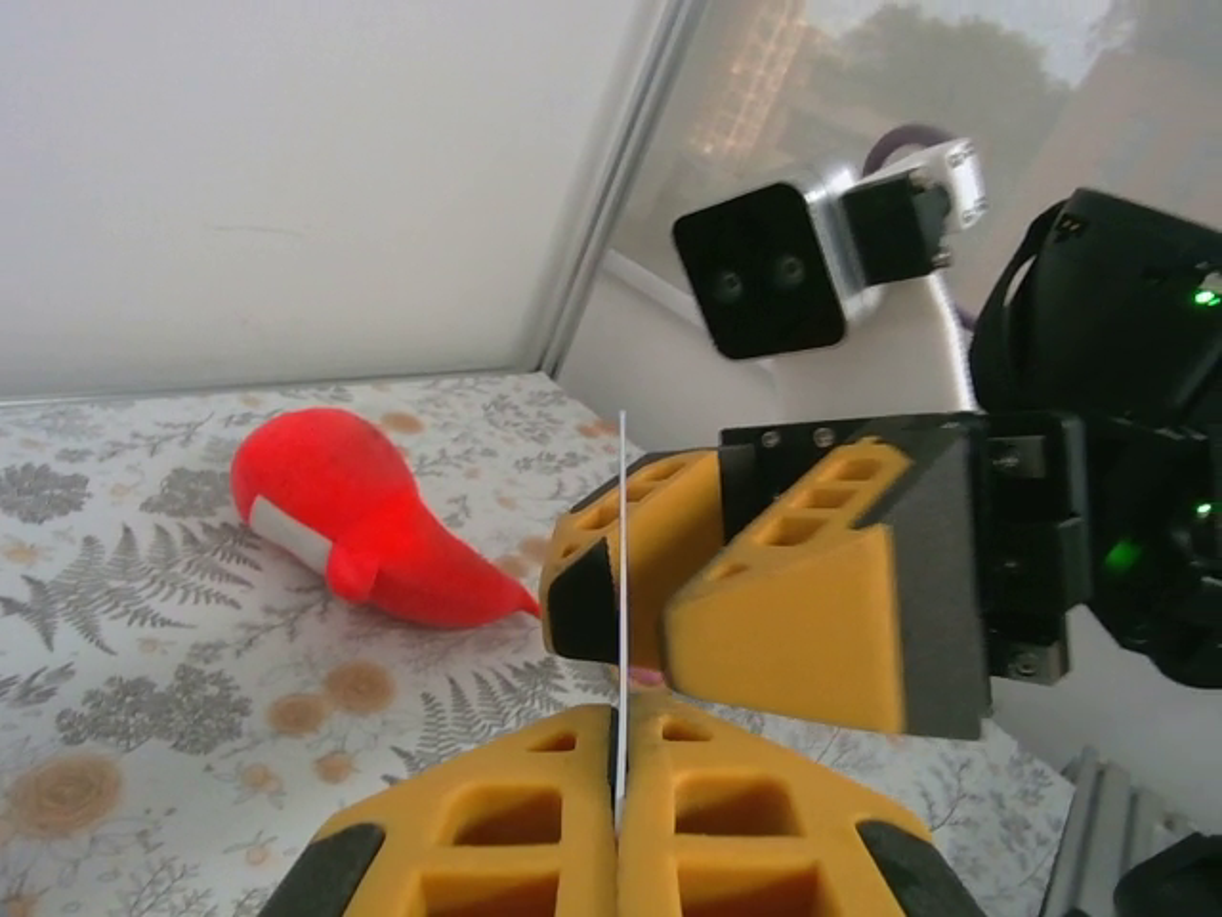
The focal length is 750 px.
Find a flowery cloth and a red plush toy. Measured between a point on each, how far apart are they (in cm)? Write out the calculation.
Flowery cloth: pixel (197, 705), depth: about 39.5 cm
Red plush toy: pixel (325, 486), depth: about 46.7 cm
Offset in the image plane: about 12.2 cm
Depth offset = 46.7 - 39.5 = 7.2 cm
Total distance = sqrt(offset in the image plane^2 + depth offset^2) = sqrt(12.2^2 + 7.2^2) = 14.2 cm
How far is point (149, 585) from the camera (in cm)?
44.9
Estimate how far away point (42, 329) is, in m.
0.580
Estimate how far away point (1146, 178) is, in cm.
63.9
